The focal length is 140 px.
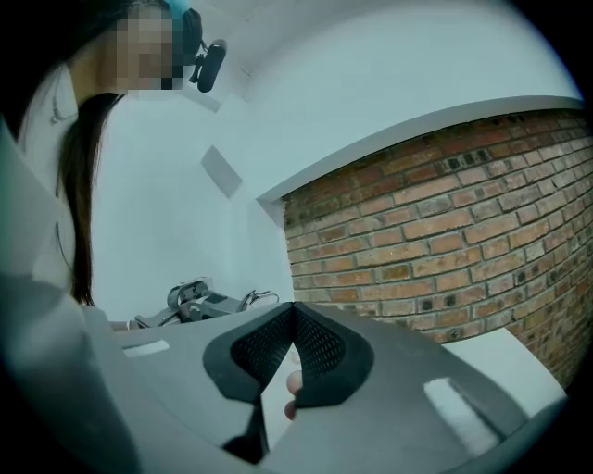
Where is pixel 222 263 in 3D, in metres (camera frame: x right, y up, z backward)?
(-0.314, -0.129, -0.555)

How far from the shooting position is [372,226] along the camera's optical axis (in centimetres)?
46.3

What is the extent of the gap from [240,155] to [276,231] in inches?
16.46

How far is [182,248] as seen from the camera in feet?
1.48

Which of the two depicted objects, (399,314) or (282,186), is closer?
(399,314)

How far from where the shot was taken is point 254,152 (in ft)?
2.13

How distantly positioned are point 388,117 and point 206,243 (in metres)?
0.82

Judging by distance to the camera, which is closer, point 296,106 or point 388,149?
point 388,149

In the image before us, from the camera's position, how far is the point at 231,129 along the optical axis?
662mm

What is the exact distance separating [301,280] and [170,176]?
0.75 m

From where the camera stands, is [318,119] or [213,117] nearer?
[318,119]

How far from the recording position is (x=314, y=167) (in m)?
0.48

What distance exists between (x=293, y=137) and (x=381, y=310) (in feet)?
2.43

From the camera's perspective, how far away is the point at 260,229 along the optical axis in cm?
61.4

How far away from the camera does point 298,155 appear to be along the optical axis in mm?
494

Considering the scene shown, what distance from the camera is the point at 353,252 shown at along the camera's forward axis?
1.614ft

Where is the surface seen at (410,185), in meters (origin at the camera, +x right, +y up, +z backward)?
(0.406, 0.170, -0.401)

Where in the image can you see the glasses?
(256,298)
